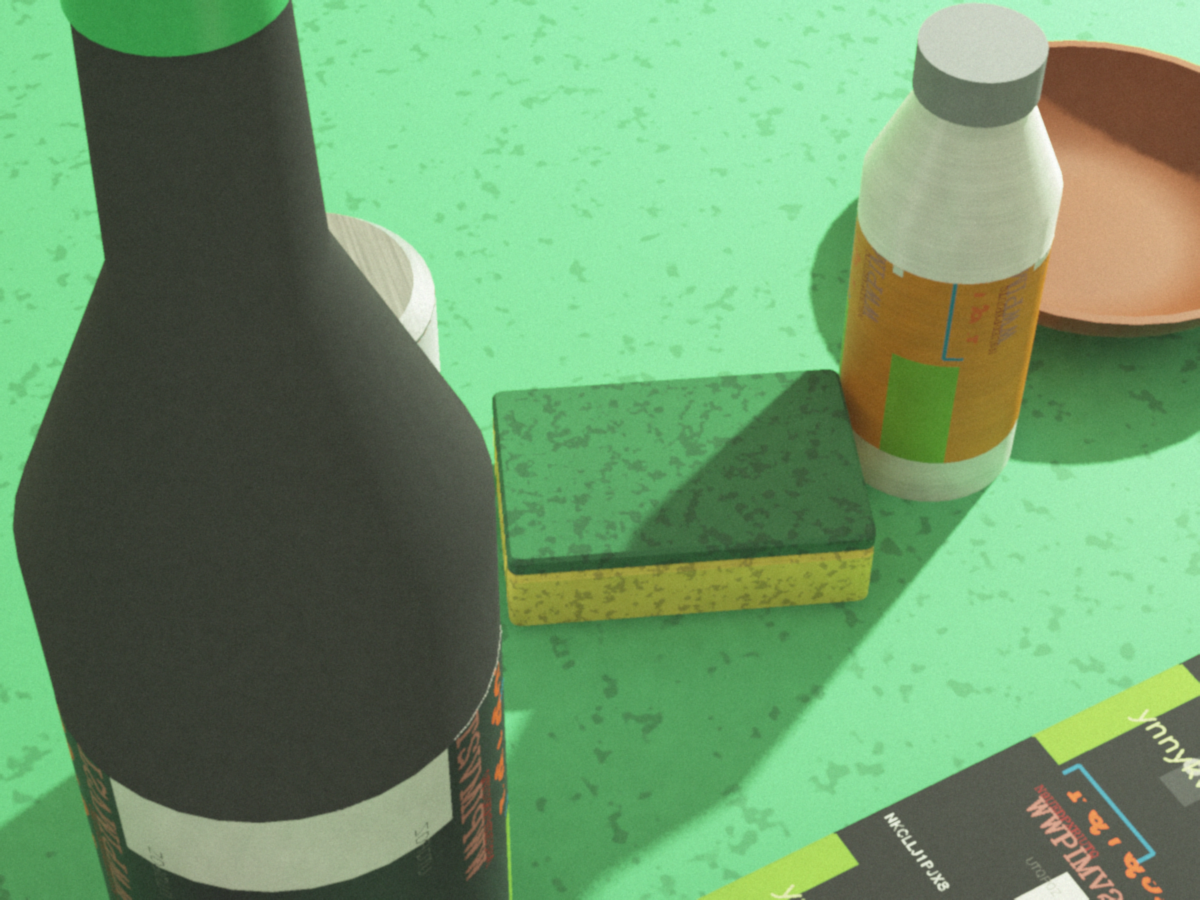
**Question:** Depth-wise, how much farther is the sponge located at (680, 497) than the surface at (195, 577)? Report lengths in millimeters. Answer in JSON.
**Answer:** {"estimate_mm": 246}

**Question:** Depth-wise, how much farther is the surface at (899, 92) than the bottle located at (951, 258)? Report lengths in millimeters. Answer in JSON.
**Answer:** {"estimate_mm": 180}

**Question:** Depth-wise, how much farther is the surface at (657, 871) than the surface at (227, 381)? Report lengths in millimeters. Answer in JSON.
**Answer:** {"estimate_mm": 215}

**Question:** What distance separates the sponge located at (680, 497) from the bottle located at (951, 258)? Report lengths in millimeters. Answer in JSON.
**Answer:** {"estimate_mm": 90}

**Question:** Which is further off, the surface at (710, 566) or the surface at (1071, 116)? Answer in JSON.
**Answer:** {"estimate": "surface at (1071, 116)"}

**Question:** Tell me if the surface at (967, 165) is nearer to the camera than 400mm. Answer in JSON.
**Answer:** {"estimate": false}

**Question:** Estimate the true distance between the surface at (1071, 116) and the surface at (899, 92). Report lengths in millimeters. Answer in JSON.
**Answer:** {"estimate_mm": 56}

